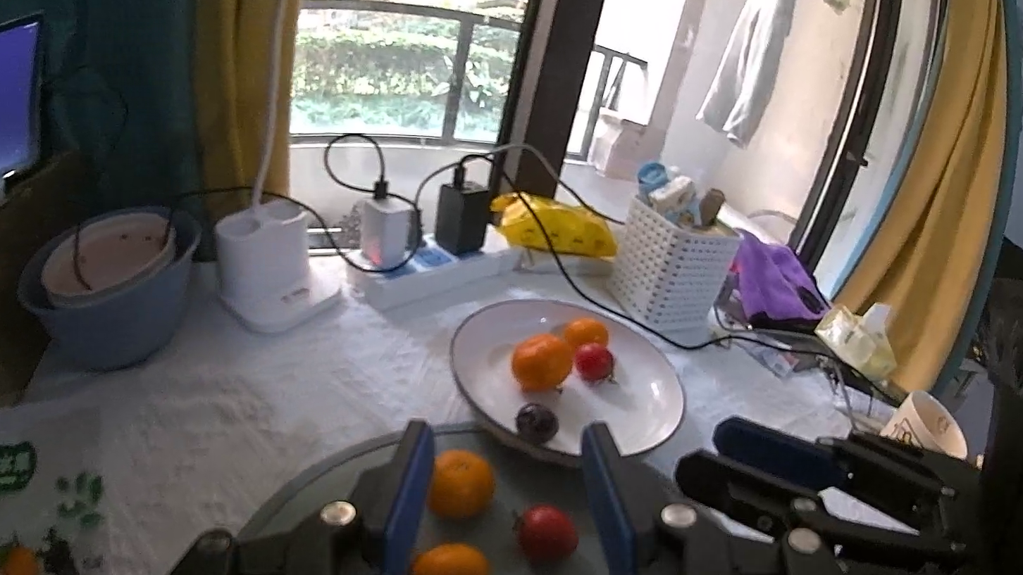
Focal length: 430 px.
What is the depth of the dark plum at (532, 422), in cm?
26.4
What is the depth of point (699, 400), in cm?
34.7
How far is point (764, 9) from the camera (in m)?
0.990
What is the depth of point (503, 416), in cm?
28.5
